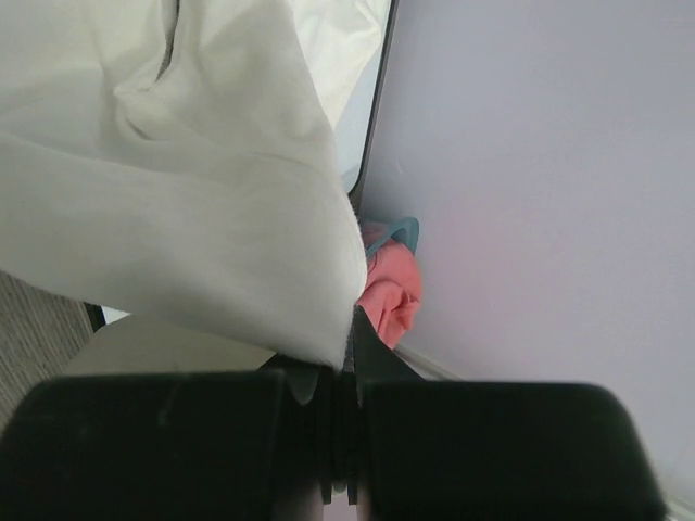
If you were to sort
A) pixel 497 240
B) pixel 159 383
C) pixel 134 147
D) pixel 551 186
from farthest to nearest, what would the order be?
pixel 497 240
pixel 551 186
pixel 134 147
pixel 159 383

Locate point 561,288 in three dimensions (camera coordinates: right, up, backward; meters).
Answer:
(0.209, -0.028, -0.416)

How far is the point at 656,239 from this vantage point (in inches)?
13.82

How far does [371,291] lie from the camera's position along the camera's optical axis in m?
0.378

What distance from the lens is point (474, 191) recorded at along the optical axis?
1.378 ft

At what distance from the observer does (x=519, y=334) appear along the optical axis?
0.468m

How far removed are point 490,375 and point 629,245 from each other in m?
0.224

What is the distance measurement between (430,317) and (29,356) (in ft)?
1.352

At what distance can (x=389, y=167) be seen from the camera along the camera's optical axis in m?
0.456

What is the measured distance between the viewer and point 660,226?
344 mm

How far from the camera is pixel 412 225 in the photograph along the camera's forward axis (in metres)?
0.431

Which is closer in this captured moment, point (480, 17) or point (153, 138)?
point (153, 138)

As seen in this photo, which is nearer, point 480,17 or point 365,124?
point 480,17

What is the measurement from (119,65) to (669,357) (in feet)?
1.569

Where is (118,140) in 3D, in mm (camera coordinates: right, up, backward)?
(-99, 51, -181)

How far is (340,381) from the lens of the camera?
8.2 cm

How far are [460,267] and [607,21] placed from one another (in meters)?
0.254
